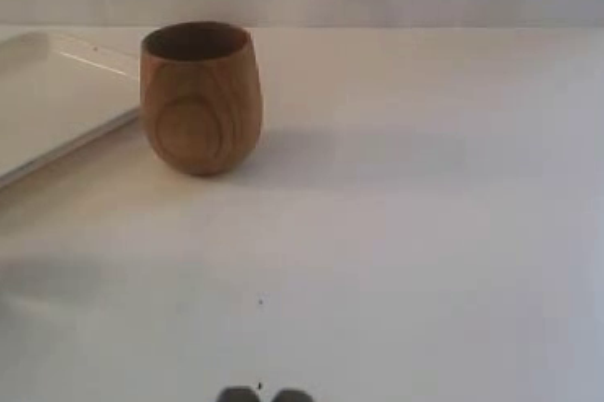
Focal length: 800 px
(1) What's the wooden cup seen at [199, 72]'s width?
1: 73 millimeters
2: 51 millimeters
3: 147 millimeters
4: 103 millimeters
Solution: 1
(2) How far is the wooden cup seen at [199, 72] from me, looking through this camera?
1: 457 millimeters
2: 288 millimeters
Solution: 1
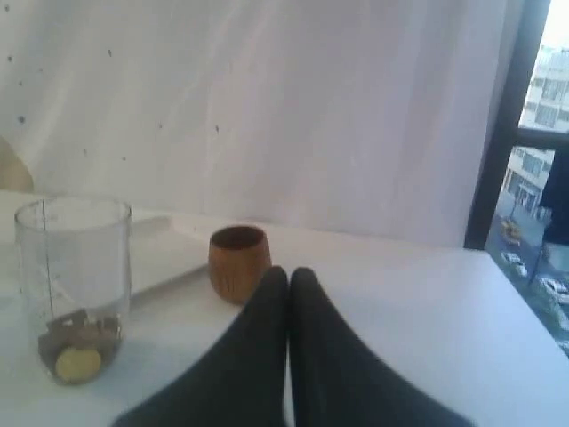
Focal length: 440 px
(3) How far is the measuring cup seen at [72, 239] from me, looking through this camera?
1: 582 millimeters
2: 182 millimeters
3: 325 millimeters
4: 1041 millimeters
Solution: 3
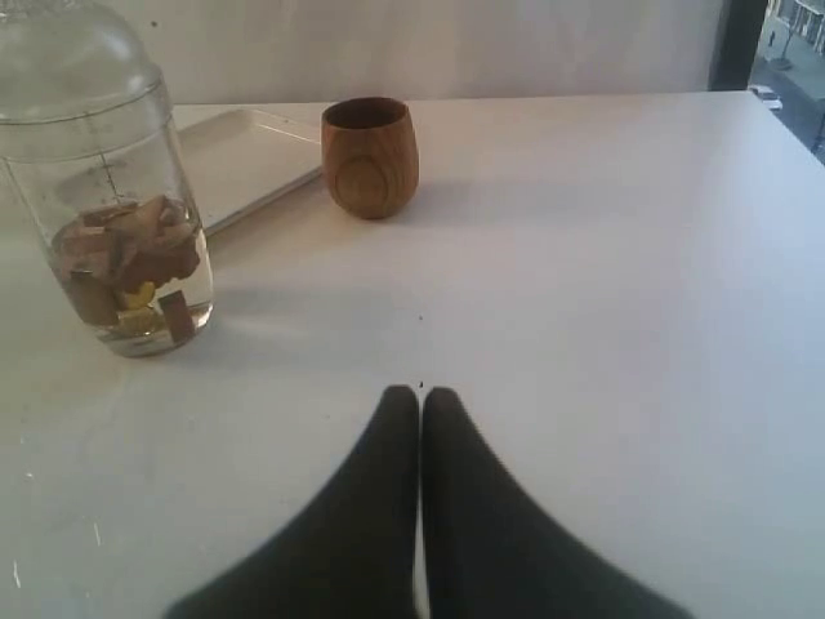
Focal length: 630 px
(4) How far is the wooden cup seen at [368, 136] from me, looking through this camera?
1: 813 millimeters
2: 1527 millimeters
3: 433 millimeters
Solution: 3
